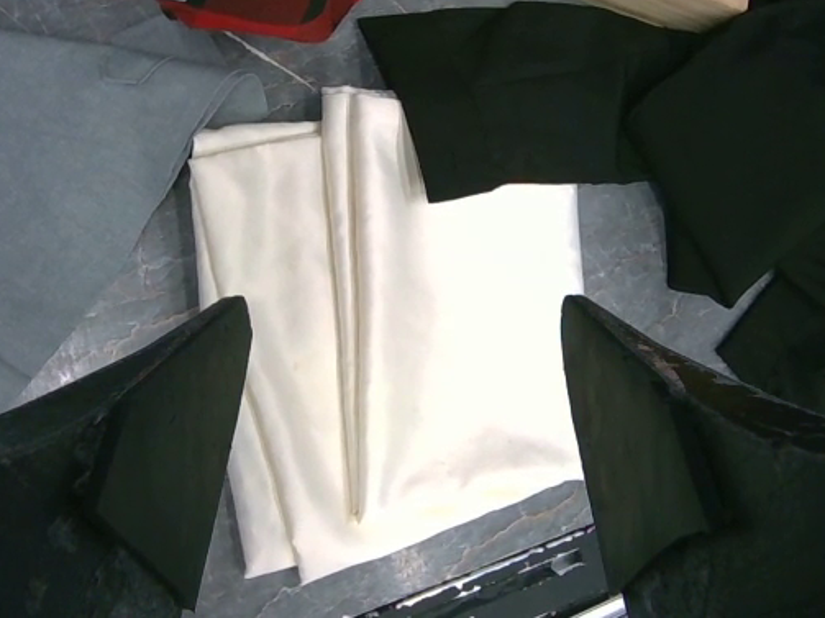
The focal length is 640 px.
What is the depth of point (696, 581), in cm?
7.9
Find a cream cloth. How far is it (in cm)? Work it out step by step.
Pixel: (407, 405)
Endpoints: (364, 92), (434, 533)
Size in the image = √((434 − 364)² + (533 − 92)²) = 447 px
Real size ≈ 24.4 cm
Distance from the camera = focal length × real size / size in the image = 640 × 24.4 / 447 = 34.9 cm
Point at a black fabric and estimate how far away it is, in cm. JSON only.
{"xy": [774, 125], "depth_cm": 40.8}
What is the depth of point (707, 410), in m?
0.08
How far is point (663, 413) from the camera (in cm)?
8.8
